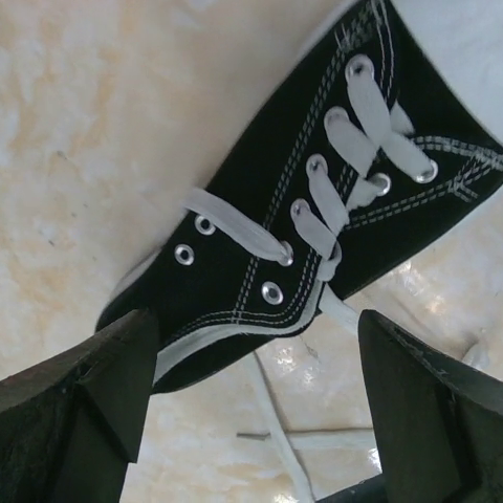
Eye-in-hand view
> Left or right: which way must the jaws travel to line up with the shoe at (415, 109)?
Right.
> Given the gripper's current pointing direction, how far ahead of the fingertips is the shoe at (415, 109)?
2.0 in.
